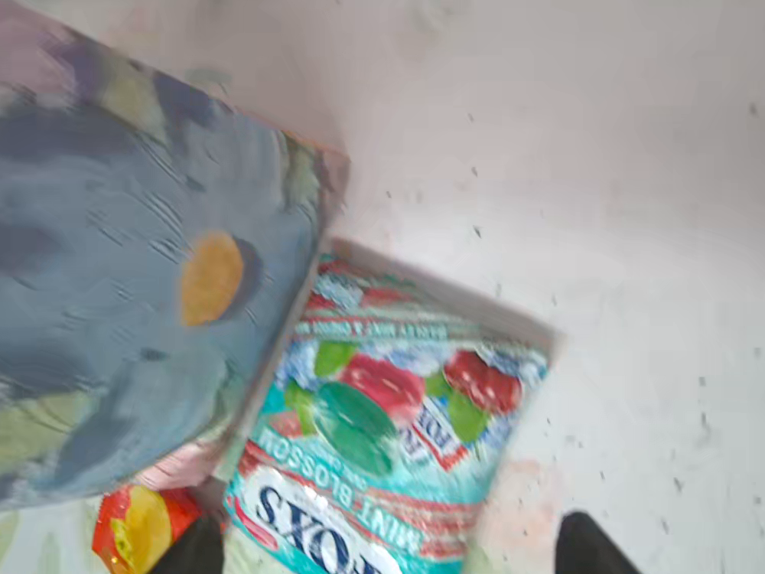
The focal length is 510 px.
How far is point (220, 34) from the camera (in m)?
0.39
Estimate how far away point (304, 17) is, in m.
0.35
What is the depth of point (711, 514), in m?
0.20
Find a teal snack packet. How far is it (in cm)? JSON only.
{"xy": [401, 392], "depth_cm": 23.8}
